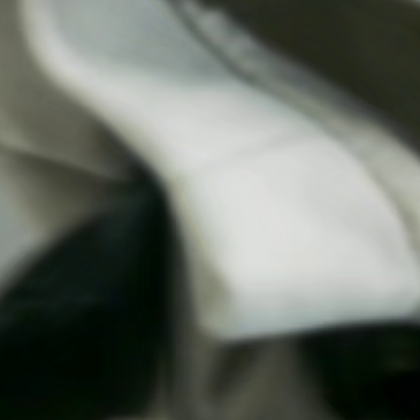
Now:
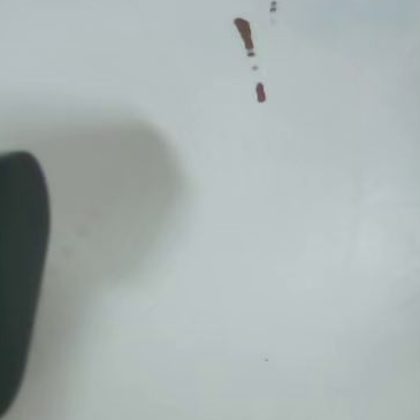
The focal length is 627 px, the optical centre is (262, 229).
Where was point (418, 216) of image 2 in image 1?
out of view
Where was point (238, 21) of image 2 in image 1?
out of view
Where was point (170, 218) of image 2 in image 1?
out of view
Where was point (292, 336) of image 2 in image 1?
out of view
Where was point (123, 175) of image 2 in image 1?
out of view
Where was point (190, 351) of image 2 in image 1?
out of view
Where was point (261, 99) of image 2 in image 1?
out of view
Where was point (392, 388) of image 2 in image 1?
out of view
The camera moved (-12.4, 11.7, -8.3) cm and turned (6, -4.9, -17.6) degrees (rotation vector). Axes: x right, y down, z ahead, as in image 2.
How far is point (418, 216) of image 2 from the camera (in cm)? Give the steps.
In image 1: out of view, so can't triangulate
Depth ≈ 19.3 cm
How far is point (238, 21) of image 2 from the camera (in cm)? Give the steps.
In image 1: out of view, so can't triangulate
Depth ≈ 17.6 cm
